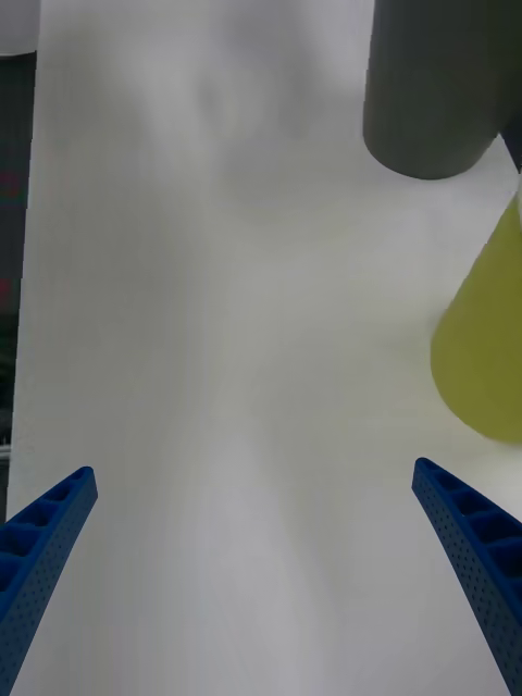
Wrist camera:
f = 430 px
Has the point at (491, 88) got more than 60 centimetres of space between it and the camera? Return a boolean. False
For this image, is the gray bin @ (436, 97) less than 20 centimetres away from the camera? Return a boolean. False
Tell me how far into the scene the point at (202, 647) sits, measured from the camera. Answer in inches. Somewhere near 14.3 inches.
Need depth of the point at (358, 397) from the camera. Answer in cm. The camera is 44.4 centimetres from the point at (358, 397).
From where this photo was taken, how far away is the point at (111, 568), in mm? About 383 millimetres.
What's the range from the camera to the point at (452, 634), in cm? Maybe 36.8 centimetres.
